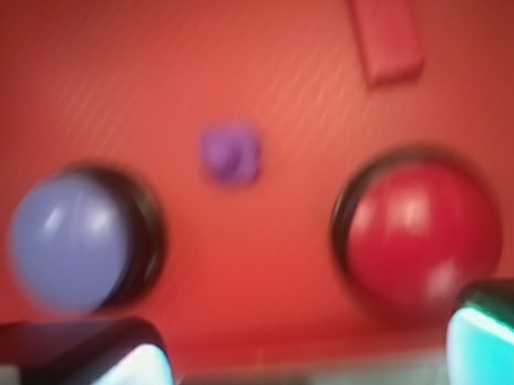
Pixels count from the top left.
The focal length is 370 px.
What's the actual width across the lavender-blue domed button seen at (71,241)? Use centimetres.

about 8.2 cm

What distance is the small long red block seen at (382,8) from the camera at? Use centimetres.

about 18.0 cm

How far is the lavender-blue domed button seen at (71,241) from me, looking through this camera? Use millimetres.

about 181 mm

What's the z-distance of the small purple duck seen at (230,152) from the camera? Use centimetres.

about 18.2 cm

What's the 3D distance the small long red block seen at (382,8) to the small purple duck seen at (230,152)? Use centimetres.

about 10.5 cm

